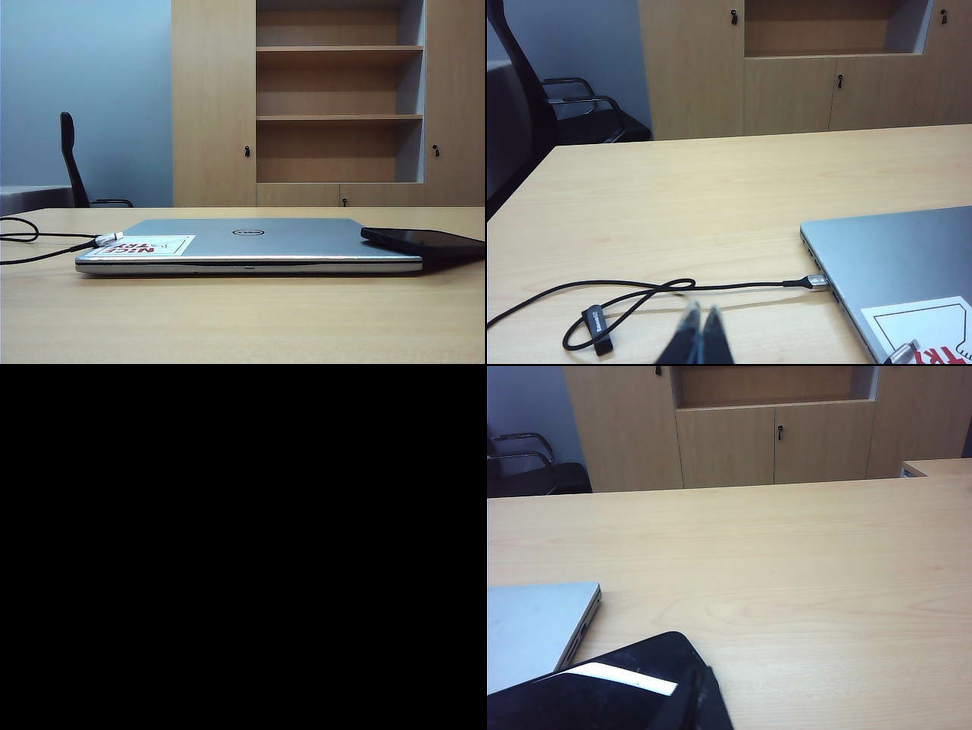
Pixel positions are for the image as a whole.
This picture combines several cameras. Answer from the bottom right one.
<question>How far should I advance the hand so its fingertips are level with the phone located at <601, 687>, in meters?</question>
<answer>0.099 meters forward.</answer>
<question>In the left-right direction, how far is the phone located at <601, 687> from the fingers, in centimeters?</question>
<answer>Probably 9.1 centimeters to the left.</answer>
